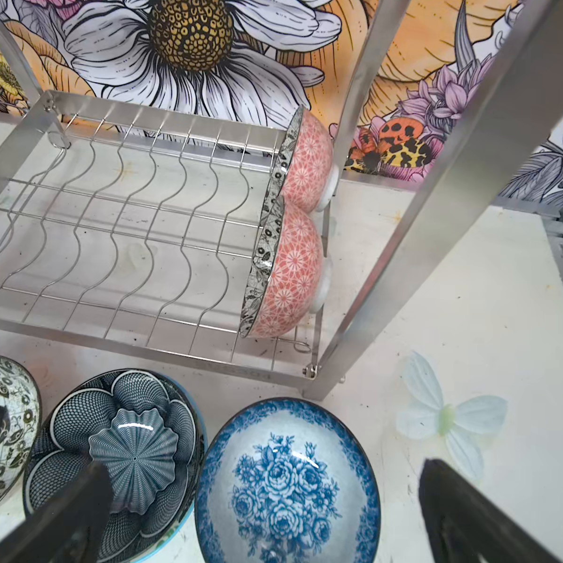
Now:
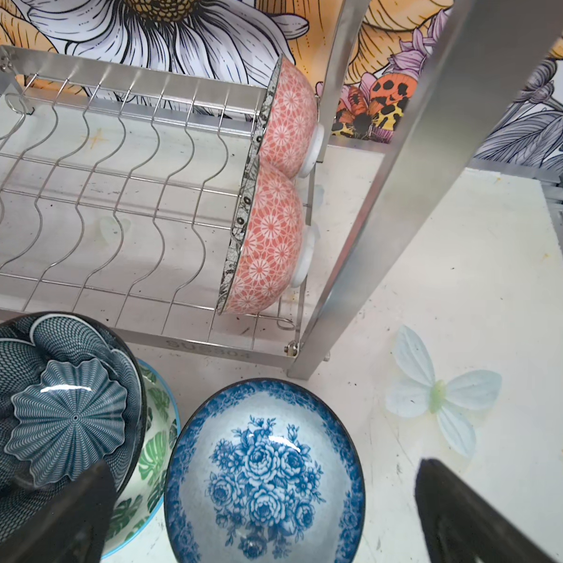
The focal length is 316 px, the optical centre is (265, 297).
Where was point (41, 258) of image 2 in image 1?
[75, 281]
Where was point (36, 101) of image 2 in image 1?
[73, 138]
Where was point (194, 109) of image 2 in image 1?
[217, 146]
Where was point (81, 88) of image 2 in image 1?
[113, 126]
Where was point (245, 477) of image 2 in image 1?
[265, 491]
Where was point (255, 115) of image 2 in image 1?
[273, 152]
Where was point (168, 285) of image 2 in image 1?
[194, 308]
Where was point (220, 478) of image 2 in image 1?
[242, 491]
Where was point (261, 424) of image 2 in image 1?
[280, 441]
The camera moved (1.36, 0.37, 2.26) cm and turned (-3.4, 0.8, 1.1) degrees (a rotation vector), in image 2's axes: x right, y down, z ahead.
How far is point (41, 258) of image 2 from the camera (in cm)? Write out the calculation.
Same point in image 1: (75, 281)
Lens distortion: small
Without the rotation = (75, 281) rotated by (3.4, -0.8, -1.1) degrees = (68, 266)
Shift in x = 68 - 41 = 27 px
Pixels from centre = 68 - 265 = -197 px
Depth = (focal length * move right - pixels from centre * move ahead) / shift = (316 * 1.36 - (-197) * 2.26) / 27 = (429.76 - (-445.22)) / 27 = 874.98 / 27 = 32.4 cm
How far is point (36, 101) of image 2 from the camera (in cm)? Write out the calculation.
Same point in image 1: (73, 138)
Lens distortion: small, but non-square pixels can throw off triangulation
Estimated depth ~ 40.9 cm
